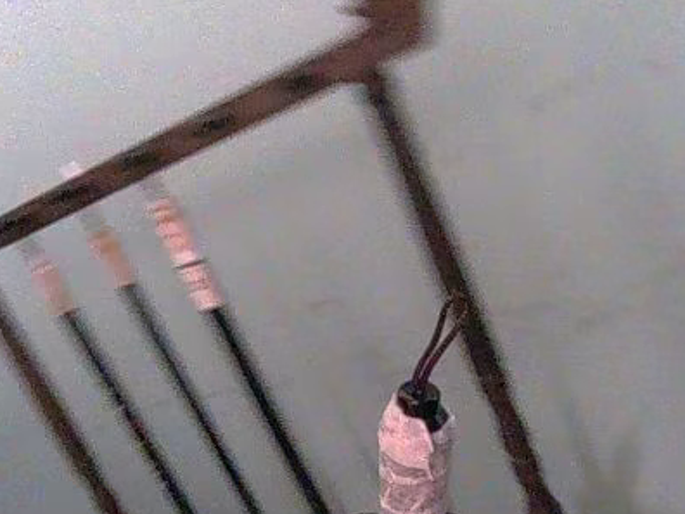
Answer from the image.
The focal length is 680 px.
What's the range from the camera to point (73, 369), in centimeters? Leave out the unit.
56.2

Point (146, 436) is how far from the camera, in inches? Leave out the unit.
13.6

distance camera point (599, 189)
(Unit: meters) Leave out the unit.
0.343

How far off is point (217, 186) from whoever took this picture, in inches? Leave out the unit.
17.1

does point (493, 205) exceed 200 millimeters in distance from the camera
yes

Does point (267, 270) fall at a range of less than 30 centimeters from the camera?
no

